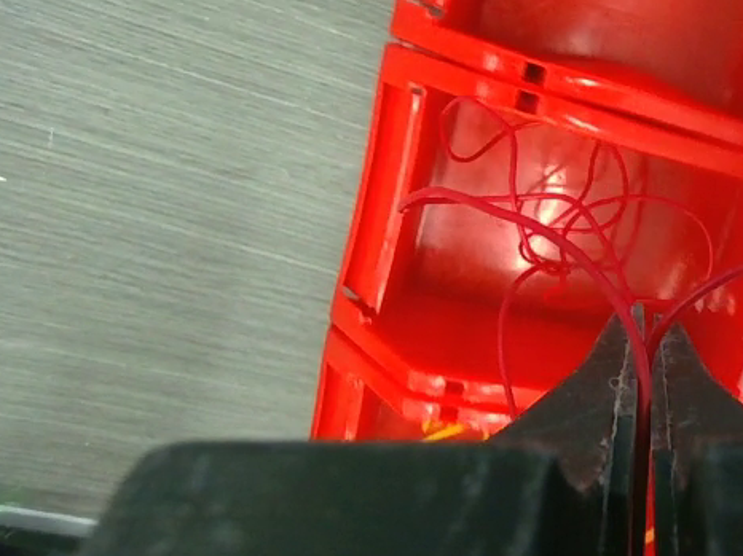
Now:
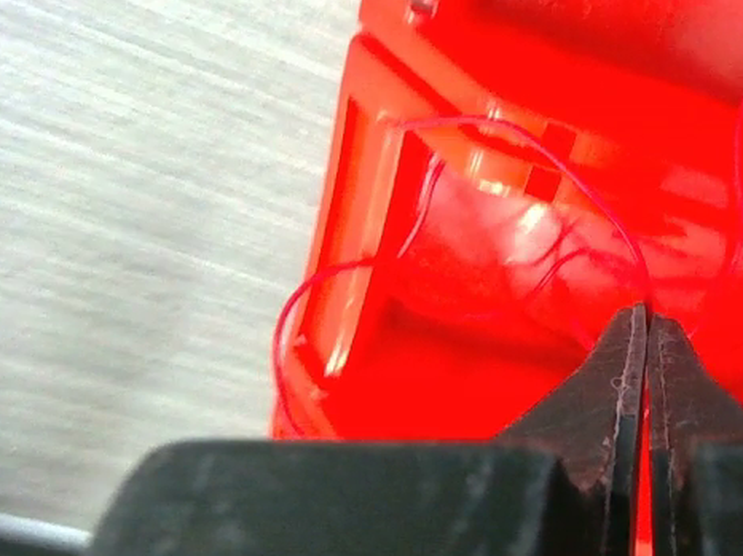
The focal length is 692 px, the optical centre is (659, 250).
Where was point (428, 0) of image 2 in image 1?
[440, 6]
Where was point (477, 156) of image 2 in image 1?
[483, 88]
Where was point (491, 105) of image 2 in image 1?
[488, 55]
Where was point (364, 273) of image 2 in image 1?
[397, 217]
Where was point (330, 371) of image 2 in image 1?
[371, 306]
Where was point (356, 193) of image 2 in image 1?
[389, 157]
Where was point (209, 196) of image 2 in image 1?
[266, 195]
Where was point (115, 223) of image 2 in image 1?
[191, 224]
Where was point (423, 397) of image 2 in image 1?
[442, 328]
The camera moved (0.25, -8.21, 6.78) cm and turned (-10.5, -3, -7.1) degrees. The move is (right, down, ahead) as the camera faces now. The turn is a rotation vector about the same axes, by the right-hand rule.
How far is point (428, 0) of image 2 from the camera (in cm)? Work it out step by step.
Same point in image 1: (440, 6)
Lens distortion: small
Corrected for the turn = (440, 6) rotated by (10.5, 3, 7.1) degrees = (504, -169)
Disparity in y = -169 - 0 = -169 px
Pixels from centre = -169 - 250 = -419 px
Depth = (focal length * move down - pixels from centre * move ahead) / disparity = (692 * (-8.21) - (-419) * 6.78) / (-169) = (-5681.32 - (-2840.82)) / (-169) = -2840.5 / (-169) = 16.8 cm
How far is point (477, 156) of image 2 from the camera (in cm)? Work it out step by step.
Same point in image 1: (483, 88)
Lens distortion: small
Corrected for the turn = (483, 88) rotated by (10.5, 3, 7.1) degrees = (541, -70)
Disparity in y = -70 - 156 = -226 px
Pixels from centre = -70 - 250 = -320 px
Depth = (focal length * move down - pixels from centre * move ahead) / disparity = (692 * (-8.21) - (-320) * 6.78) / (-226) = (-5681.32 - (-2169.6)) / (-226) = -3511.72 / (-226) = 15.5 cm
